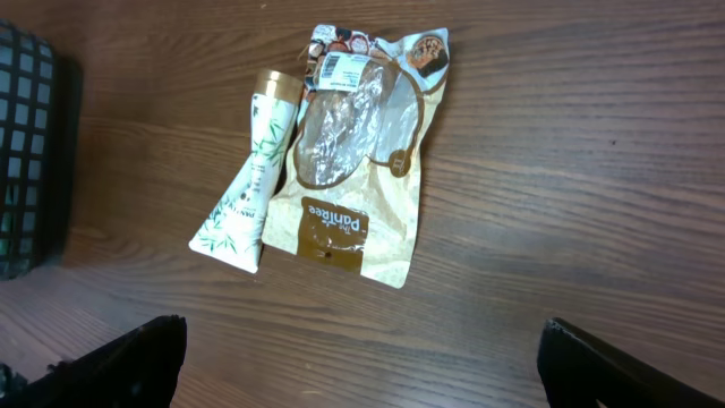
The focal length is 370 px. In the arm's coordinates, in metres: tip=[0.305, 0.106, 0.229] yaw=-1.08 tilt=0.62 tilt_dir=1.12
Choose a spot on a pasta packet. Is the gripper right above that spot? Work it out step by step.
Pasta packet: pixel (343, 207)
Going straight down, the gripper lands at: (469, 260)
Error right in the picture ≈ -0.111 m
Error up in the picture ≈ 0.046 m
Picture right, in the arm's axes = (cos(yaw), sin(yaw)) = (cos(-1.08), sin(-1.08)) = (0.471, -0.882)
Picture up, in the arm's axes = (-sin(yaw), cos(yaw)) = (0.882, 0.471)
Move = error right × picture right + error up × picture up = -0.111 × (0.471, -0.882) + 0.046 × (0.882, 0.471) = (-0.012, 0.120) m
New position = tip + move = (0.305, 0.106) + (-0.012, 0.120) = (0.293, 0.226) m
Length of the move = √((-0.012)² + 0.120²) = 0.121 m
Lined up (within 0.02 m)? 0.121 ≥ 0.02, so no
